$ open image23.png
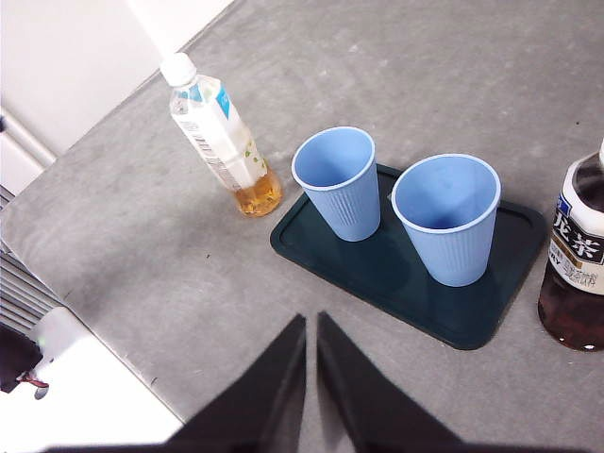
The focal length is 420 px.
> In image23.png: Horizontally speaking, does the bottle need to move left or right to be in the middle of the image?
Right.
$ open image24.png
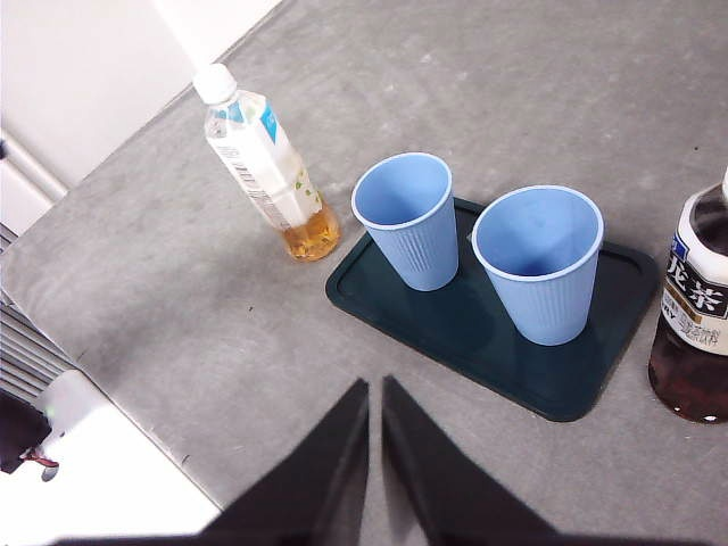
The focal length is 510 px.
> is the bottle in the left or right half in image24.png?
Left.
